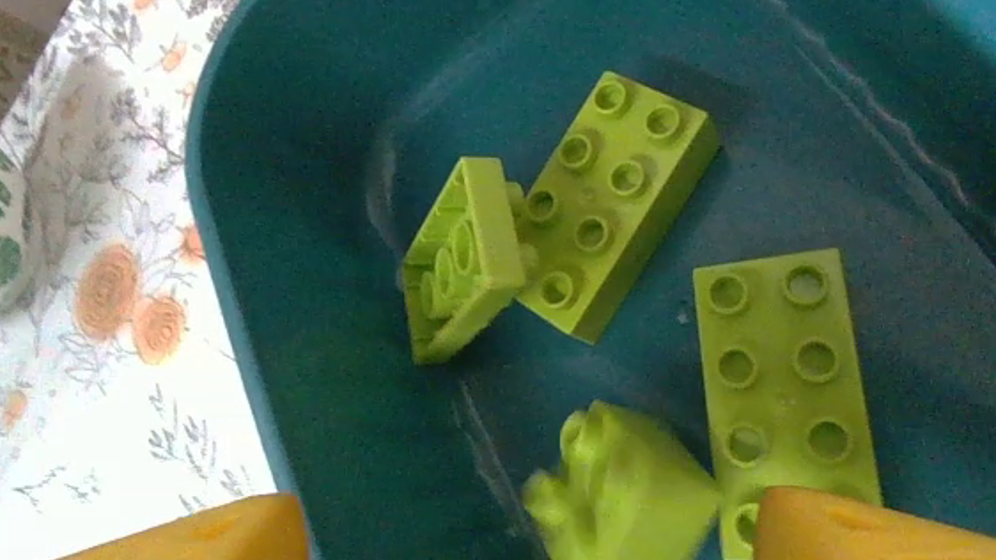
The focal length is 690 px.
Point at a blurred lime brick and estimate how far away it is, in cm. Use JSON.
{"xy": [622, 511], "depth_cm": 13.6}
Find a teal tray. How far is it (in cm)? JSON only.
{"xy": [270, 103], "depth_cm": 19.4}
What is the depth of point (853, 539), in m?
0.073
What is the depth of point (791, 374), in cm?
14.4
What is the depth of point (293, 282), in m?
0.176
